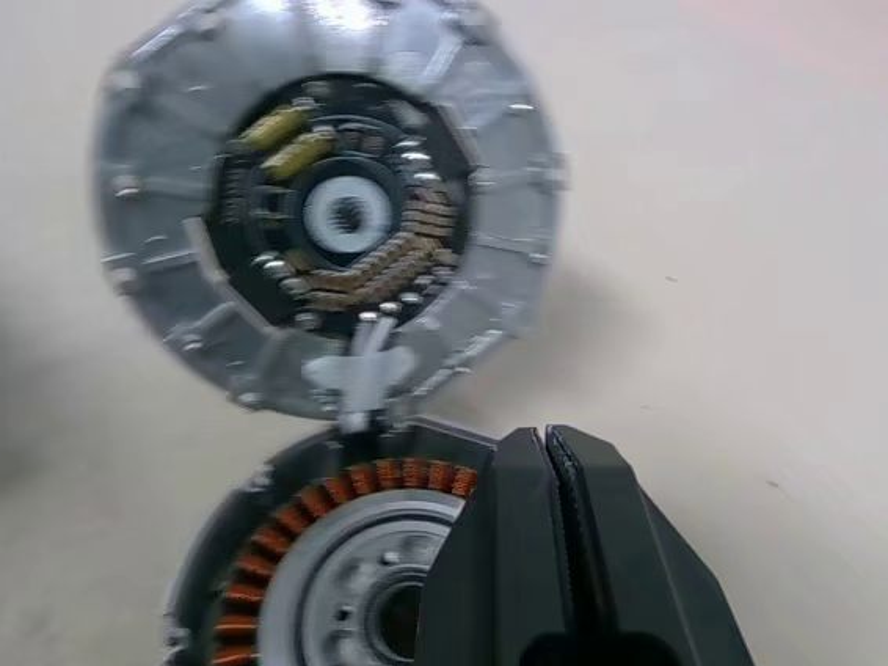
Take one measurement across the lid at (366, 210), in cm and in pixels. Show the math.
Real size ≈ 9.0 cm
Endpoints: (99, 210), (557, 210)
Size in the image = 557 - 99 = 458 px
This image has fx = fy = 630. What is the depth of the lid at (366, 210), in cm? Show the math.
Distance = focal length · real size / size in the image = 630 · 9.0 / 458 = 12.4 cm
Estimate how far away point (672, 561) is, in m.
0.068
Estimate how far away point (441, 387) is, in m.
0.144
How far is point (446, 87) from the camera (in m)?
0.117
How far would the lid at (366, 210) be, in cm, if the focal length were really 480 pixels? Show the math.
Distance = focal length · real size / size in the image = 480 · 9.0 / 458 = 9.4 cm
